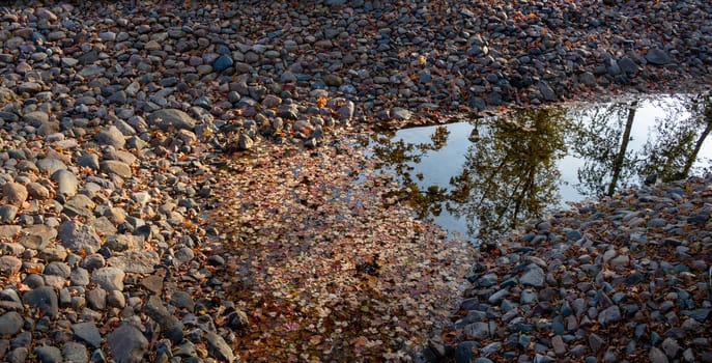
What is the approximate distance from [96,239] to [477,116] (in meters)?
7.70

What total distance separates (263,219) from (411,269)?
2.32 metres

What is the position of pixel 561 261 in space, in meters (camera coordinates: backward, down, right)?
(-6.51, 0.94, 2.41)

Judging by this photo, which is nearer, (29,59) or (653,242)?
(653,242)

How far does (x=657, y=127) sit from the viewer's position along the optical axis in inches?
456

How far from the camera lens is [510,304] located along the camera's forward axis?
19.9ft

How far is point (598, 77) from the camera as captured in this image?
1303 centimetres

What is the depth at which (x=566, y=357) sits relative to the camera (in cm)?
516

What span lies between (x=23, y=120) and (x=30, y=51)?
258 centimetres

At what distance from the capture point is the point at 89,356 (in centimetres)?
512

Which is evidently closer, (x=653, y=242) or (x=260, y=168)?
(x=653, y=242)

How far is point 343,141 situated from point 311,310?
4.53 meters

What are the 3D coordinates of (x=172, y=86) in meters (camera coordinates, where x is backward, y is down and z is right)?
(-10.95, -1.87, -3.62)

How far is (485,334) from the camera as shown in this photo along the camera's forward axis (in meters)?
5.83

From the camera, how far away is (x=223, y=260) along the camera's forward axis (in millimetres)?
7141

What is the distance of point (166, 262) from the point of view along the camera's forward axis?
22.4 feet

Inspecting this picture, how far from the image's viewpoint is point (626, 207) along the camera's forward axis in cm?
756

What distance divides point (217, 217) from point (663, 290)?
18.6 feet

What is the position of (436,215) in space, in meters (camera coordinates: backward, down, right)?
(-8.49, 0.52, 1.24)

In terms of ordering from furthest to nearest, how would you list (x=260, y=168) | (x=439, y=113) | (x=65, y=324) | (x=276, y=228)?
(x=439, y=113) → (x=260, y=168) → (x=276, y=228) → (x=65, y=324)

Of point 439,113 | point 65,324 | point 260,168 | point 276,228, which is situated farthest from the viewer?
point 439,113

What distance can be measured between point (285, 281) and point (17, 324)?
2.84 meters

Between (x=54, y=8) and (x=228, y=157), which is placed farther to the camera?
(x=54, y=8)
